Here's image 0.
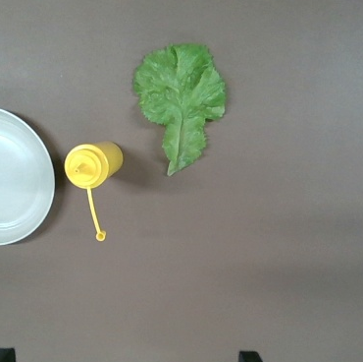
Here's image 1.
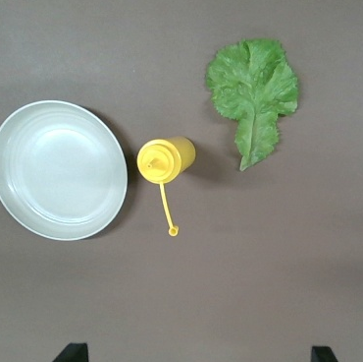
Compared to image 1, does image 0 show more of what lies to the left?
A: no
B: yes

A

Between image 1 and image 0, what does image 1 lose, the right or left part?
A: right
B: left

A

